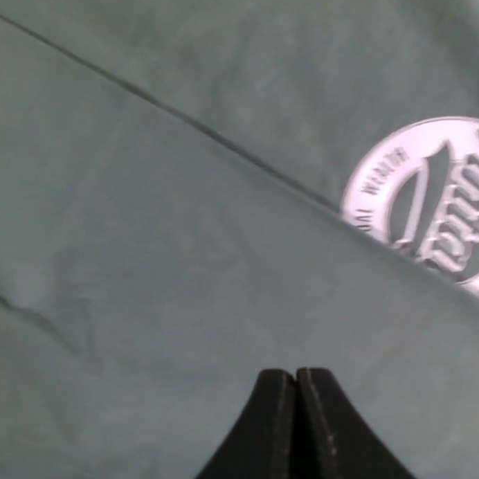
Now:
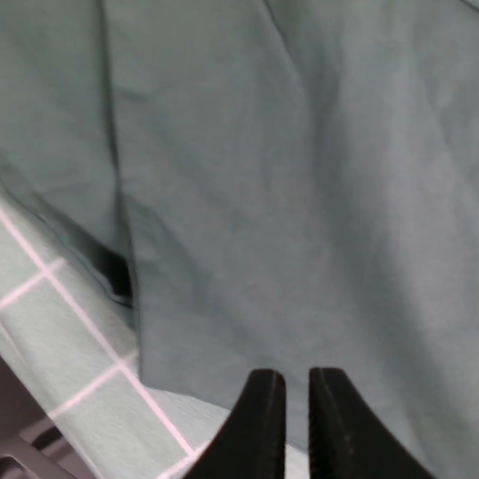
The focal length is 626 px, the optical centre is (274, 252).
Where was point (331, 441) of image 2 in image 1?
on the gripper
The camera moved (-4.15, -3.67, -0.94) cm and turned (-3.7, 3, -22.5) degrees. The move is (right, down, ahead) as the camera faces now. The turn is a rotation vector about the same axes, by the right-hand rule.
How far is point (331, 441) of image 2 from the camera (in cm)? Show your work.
In image 1: it moves with the camera, so can't triangulate
Depth ≈ 8.8 cm
